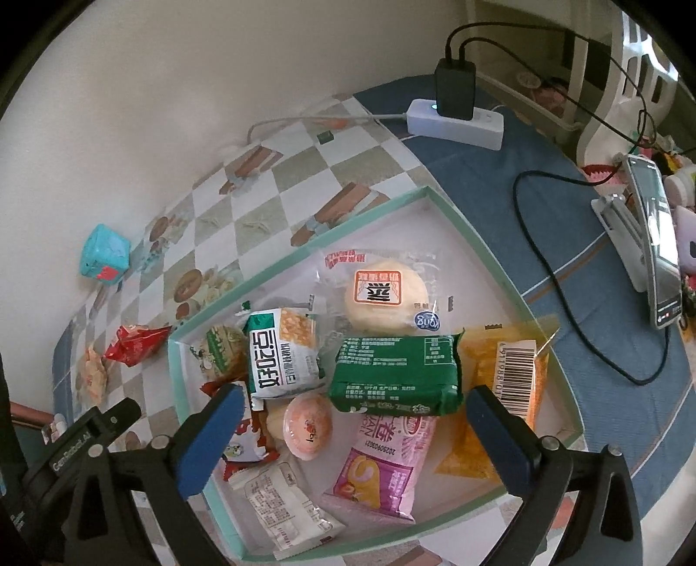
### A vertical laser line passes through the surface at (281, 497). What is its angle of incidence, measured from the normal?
10°.

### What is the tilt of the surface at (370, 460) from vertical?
75°.

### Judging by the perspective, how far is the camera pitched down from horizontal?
62°.

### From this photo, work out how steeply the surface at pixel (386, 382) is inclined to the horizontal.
25°.

